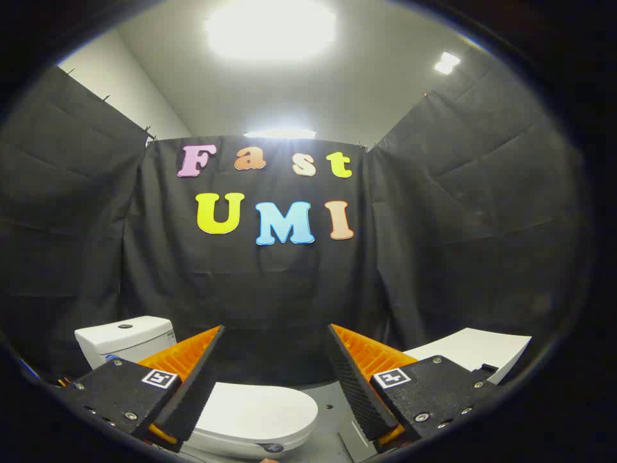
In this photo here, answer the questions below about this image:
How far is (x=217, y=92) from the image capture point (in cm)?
232.3

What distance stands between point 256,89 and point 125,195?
2.573 metres

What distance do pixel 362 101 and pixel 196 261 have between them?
3.221 metres

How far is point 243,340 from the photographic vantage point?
98.2 cm

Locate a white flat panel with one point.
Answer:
(475, 350)

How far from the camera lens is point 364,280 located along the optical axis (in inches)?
47.88

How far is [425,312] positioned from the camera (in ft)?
2.727

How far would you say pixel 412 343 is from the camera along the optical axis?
0.800 m

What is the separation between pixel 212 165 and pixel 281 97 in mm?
2134

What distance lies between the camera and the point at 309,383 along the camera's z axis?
98.0cm

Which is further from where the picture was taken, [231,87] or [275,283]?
[231,87]

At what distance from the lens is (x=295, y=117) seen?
2.985 metres

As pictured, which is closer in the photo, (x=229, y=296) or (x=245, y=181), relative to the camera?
(x=229, y=296)

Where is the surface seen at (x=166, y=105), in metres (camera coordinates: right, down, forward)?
(-2.132, -2.365, 2.172)

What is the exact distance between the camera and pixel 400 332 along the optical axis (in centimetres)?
89.5

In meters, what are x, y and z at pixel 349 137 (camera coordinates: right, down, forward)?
(0.772, -1.922, 3.379)

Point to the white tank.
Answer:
(126,337)

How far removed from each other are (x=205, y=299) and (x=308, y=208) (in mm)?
900
